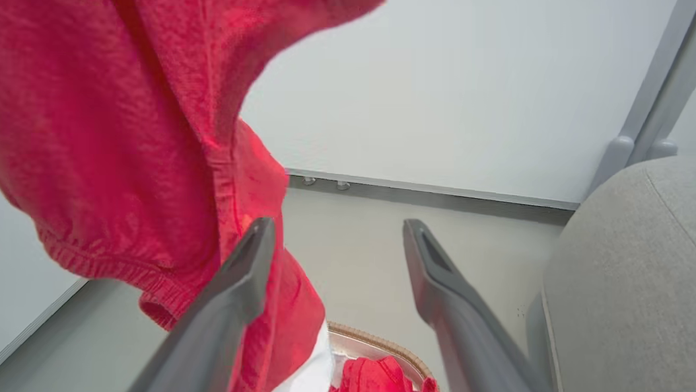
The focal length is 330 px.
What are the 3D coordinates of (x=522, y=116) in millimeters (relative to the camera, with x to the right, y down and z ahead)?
(312, -144, 601)

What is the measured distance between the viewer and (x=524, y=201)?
0.698 metres

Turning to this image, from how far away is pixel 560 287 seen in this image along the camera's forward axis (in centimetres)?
42.1

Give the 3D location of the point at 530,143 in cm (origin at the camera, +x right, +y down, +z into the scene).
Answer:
(34.0, -9.9, 62.5)

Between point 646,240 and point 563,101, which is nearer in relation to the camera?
point 646,240

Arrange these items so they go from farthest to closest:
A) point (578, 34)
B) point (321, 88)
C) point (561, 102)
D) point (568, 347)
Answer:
point (321, 88) > point (561, 102) > point (578, 34) > point (568, 347)

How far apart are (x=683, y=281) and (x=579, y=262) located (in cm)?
13.0

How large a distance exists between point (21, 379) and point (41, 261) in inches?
8.29

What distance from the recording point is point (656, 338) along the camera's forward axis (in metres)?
0.249

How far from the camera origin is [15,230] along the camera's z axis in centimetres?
45.0

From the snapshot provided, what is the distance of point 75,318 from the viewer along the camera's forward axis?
0.587 meters

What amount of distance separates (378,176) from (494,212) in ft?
0.916

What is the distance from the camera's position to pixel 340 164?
768 millimetres

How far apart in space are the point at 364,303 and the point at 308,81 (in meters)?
0.453

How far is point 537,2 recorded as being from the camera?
502mm

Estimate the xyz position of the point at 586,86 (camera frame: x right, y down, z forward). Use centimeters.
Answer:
(39.0, -18.0, 54.8)

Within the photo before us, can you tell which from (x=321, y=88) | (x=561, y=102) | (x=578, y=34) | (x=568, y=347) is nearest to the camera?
(x=568, y=347)

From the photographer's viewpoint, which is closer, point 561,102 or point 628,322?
point 628,322

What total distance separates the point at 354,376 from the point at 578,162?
560 millimetres

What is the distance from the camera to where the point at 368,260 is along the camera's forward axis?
2.202 feet

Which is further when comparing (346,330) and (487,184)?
(487,184)

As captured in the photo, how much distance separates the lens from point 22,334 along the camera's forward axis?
483 mm

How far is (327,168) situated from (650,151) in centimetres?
60.7
